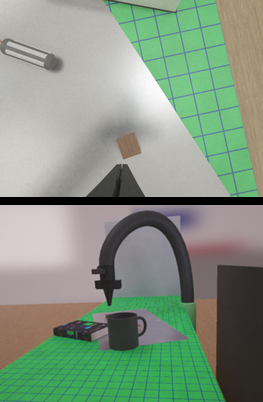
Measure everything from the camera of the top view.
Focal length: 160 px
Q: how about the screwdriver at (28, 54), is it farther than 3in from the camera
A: Yes.
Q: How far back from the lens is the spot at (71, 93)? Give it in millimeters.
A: Estimated at 205mm.
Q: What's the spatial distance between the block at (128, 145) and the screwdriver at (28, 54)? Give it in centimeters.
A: About 15.5cm apart.
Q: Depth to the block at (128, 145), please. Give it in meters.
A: That's 0.189m.
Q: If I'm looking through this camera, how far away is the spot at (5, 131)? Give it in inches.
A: Approximately 8.1in.
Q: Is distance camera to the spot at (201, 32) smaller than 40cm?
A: Yes.
